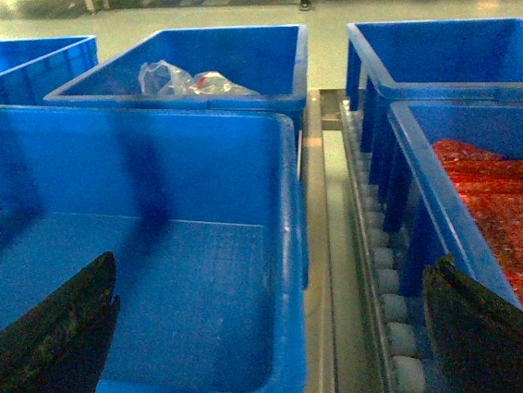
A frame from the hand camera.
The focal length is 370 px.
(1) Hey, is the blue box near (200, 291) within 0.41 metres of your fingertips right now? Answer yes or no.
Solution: yes
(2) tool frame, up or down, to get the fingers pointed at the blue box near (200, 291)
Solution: down
